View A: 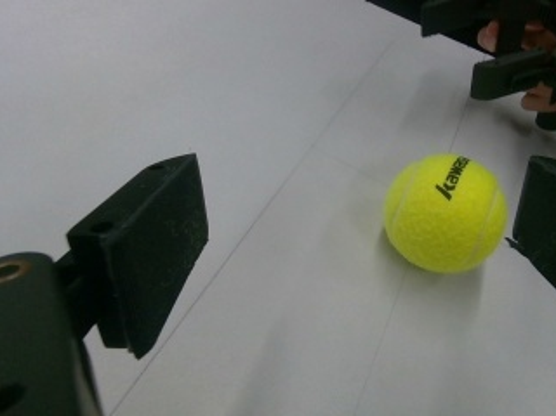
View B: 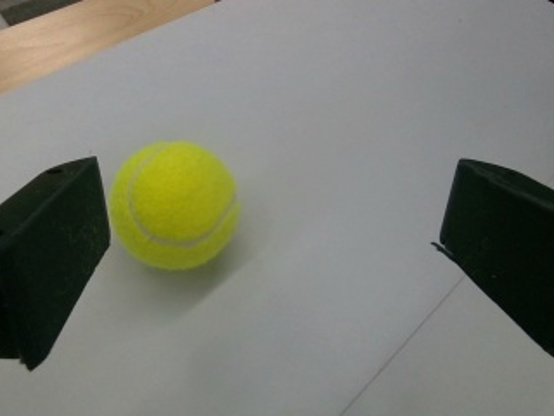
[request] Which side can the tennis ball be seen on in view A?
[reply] right
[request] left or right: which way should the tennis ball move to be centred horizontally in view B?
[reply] right
